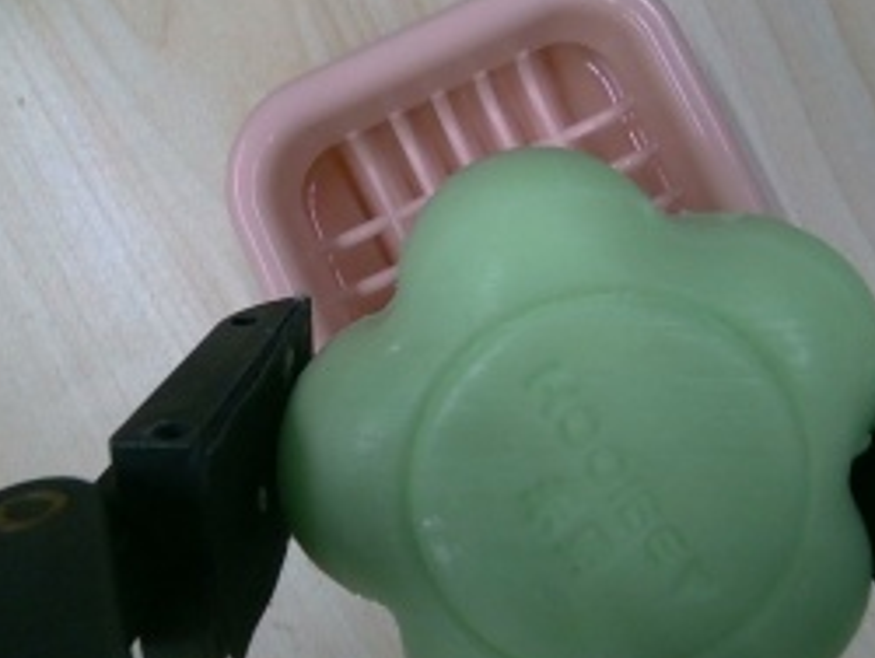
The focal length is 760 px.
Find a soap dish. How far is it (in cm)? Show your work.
Pixel: (547, 64)
Edges: (232, 213), (698, 75)
Apparent span = √((698 − 232)² + (213 − 75)²) = 486 px
True span ≈ 8.5 cm
Depth = focal length × true span / apparent span = 760 × 8.5 / 486 = 13.3 cm
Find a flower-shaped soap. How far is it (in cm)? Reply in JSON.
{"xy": [579, 432], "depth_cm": 6.0}
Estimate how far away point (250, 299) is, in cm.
16.4
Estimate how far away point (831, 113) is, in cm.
16.6
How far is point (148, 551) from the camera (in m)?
0.07
